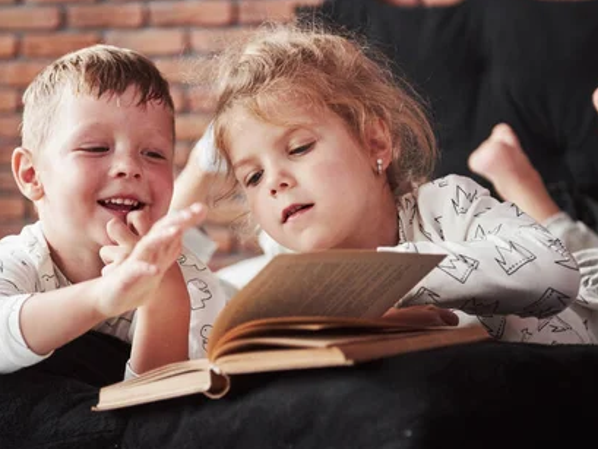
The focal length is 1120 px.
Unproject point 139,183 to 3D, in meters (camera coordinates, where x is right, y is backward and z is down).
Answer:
(-0.20, -1.38, -0.05)

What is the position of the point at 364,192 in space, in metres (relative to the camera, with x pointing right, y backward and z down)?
(0.09, -1.51, -0.04)

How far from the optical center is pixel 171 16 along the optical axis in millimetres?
3275

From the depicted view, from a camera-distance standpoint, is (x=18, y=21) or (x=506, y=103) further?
(x=18, y=21)

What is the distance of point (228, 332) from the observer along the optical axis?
1049 mm

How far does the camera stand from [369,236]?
1.55 metres

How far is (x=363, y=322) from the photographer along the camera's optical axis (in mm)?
1059

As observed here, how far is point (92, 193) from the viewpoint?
1.36m

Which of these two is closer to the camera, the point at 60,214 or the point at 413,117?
the point at 60,214

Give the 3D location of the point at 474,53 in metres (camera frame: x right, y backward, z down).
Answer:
(0.41, -2.62, -0.40)

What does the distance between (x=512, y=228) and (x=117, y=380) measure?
1.73 ft

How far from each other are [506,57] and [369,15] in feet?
1.09

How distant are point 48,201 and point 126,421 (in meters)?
0.36

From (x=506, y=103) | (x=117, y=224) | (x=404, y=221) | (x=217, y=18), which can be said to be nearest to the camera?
(x=117, y=224)

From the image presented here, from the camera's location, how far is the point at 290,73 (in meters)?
1.53

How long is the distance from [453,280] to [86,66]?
21.0 inches

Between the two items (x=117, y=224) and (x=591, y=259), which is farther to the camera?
(x=591, y=259)

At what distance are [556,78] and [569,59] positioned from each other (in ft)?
0.16

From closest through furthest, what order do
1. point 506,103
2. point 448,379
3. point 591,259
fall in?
point 448,379 → point 591,259 → point 506,103

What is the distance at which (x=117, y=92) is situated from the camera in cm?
140

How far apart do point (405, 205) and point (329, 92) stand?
20 centimetres

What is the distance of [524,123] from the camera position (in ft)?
8.42

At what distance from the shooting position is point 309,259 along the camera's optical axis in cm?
102
